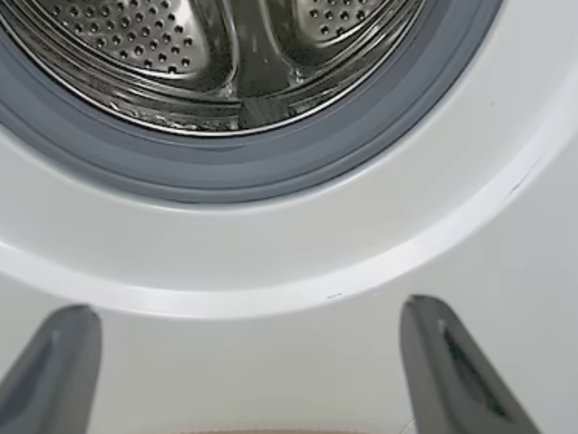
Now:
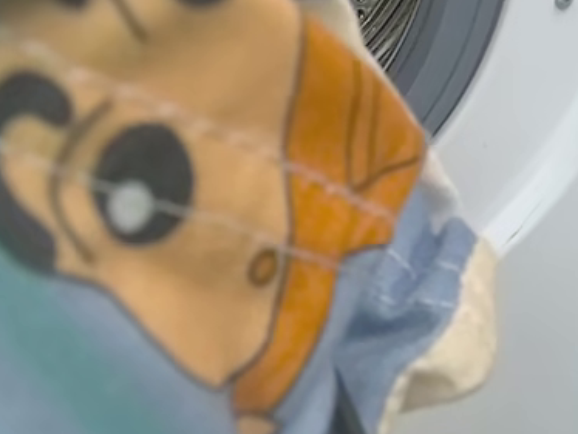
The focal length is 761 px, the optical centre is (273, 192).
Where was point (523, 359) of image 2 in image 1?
[520, 308]
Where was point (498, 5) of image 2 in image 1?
out of view
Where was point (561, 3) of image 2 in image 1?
out of view
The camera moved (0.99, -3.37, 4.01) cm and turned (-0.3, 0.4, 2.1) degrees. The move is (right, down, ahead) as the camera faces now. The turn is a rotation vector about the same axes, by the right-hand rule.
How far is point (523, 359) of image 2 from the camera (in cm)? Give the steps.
Match in image 1: (520, 308)
Lens distortion: small
Corrected for the turn = (520, 308) rotated by (0.3, -0.4, -2.1) degrees = (518, 295)
Shift in y = 295 - 359 = -64 px
Pixels from centre = 295 - 192 = 103 px
Depth = (focal length * move down - pixels from centre * move ahead) / shift = (761 * (-3.37) - 103 * 4.01) / (-64) = (-2564.57 - 413.03) / (-64) = -2977.6 / (-64) = 46.5 cm
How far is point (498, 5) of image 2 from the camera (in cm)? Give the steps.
Match in image 1: out of view, so can't triangulate
Estimated depth ~ 36.3 cm
